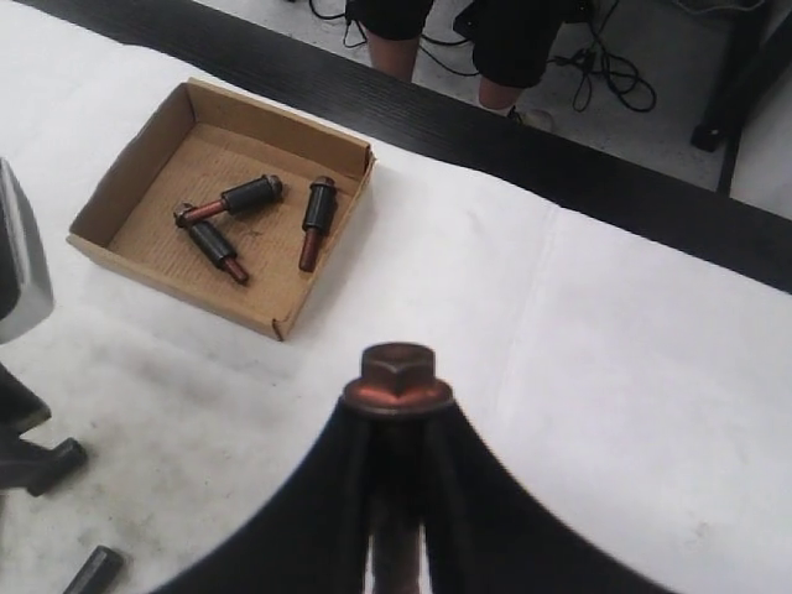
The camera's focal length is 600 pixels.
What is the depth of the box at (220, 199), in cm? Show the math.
True span ≈ 15.6 cm
Edge pixels: (178, 297), (262, 104)
Apparent span = √((262 − 178)² + (297 − 104)²) = 210 px
Distance from the camera = focal length × true span ÷ apparent span = 600 × 15.6 ÷ 210 = 44.6 cm
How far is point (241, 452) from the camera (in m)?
0.38
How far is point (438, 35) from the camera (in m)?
1.51
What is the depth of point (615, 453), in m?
0.40
